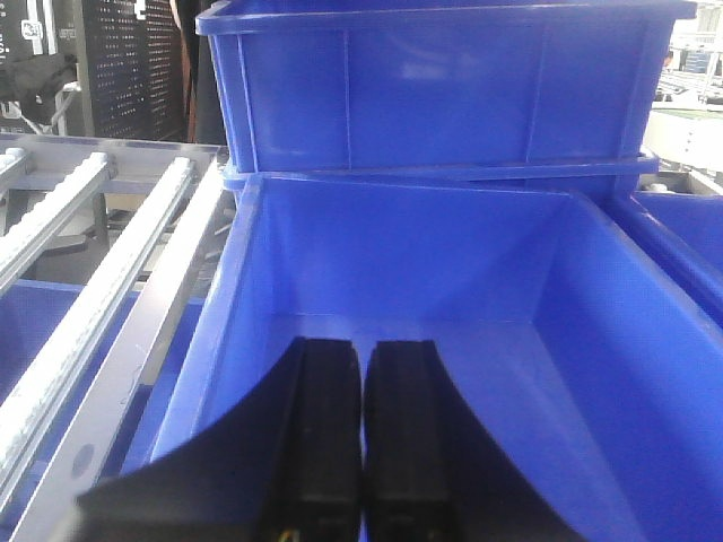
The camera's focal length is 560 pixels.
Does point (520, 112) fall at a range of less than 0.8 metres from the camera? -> yes
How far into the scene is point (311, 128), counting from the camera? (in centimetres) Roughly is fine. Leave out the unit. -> 55
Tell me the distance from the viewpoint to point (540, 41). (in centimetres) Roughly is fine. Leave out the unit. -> 51
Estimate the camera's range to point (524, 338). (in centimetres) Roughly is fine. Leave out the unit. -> 60
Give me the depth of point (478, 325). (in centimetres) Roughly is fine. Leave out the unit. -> 61
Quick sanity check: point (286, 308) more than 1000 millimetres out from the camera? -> no
